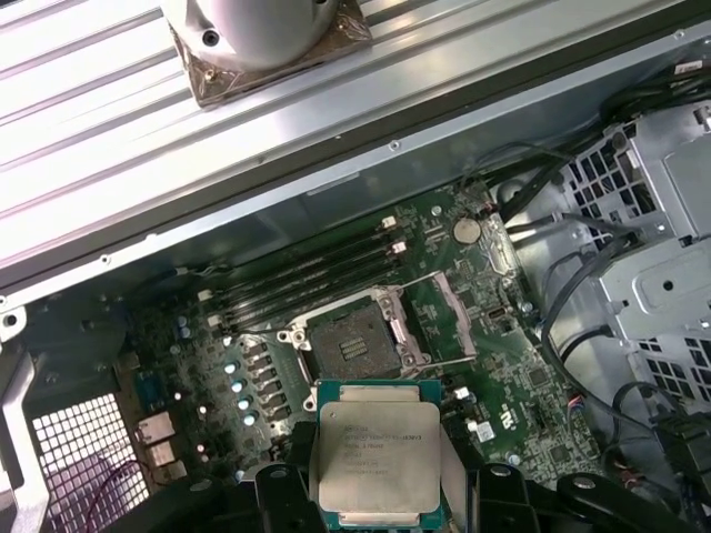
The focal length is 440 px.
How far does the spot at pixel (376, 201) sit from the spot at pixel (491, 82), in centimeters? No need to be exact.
roughly 14 cm
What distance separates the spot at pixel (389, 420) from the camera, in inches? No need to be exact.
6 in from the camera.
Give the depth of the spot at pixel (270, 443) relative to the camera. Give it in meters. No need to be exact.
Approximately 0.33 m.
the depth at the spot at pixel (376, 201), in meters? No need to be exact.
Its depth is about 0.32 m.
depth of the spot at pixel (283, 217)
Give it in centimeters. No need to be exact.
Its depth is about 26 cm.
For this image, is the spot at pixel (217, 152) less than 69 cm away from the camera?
yes
